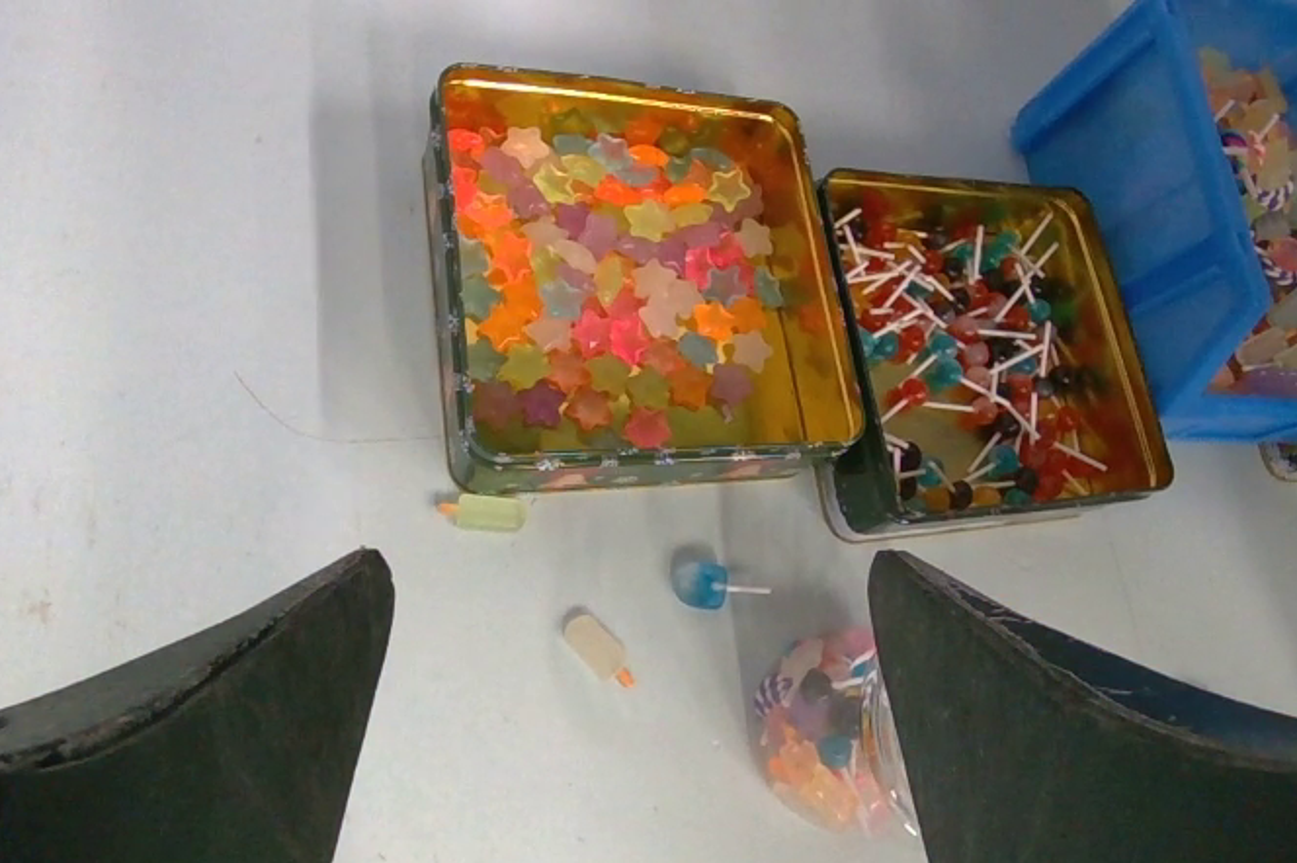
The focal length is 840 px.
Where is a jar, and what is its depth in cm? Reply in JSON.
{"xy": [821, 727], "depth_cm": 33.6}
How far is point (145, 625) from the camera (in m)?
0.30
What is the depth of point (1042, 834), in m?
0.09
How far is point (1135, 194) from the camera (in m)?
0.44
